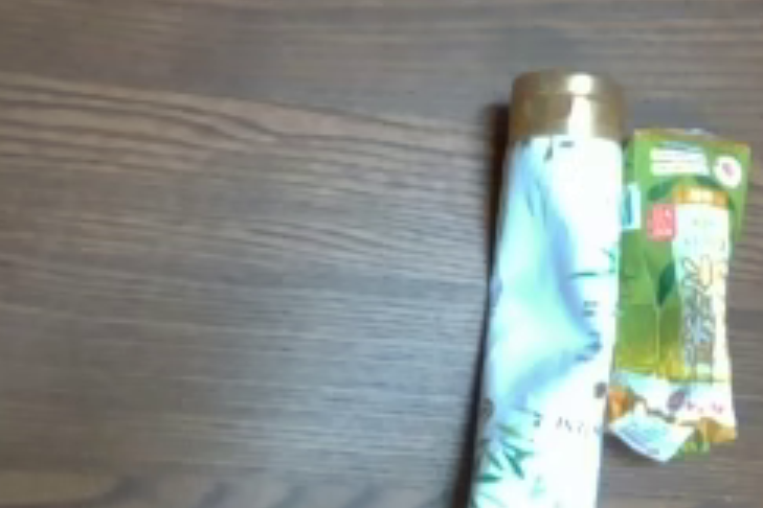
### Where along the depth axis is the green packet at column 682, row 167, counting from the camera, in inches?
17.0 in

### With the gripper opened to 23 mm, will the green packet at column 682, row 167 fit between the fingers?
Nope

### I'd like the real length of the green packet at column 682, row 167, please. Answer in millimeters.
139 mm

